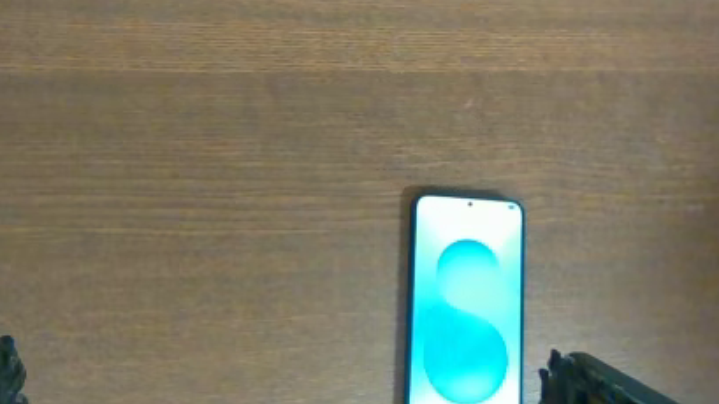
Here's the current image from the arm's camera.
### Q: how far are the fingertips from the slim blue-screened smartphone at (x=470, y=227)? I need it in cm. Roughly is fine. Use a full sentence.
The gap from the gripper tips to the slim blue-screened smartphone is around 30 centimeters.

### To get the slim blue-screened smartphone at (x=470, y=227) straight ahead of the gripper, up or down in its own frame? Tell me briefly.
Move the gripper down.

